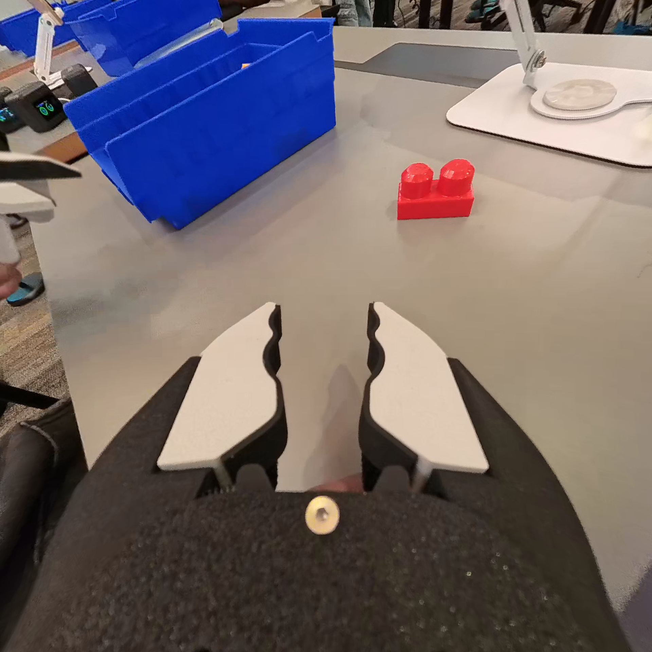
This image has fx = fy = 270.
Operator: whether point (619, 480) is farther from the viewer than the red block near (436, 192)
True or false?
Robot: false
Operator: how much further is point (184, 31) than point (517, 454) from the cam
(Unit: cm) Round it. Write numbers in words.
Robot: fifty-nine centimetres
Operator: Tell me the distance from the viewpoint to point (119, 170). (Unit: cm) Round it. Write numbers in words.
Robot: twenty-five centimetres
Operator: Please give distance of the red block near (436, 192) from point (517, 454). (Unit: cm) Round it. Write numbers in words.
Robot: twenty-four centimetres
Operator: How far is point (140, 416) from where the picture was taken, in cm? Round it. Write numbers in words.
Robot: seven centimetres
